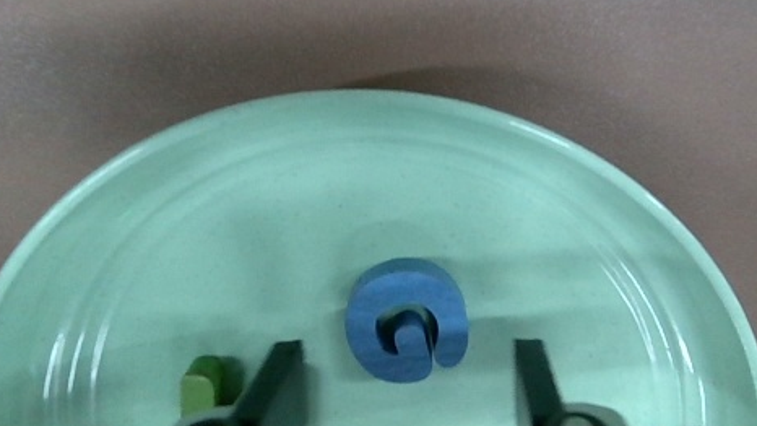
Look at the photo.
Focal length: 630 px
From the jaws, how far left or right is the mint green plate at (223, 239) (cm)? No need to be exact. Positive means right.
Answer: -5
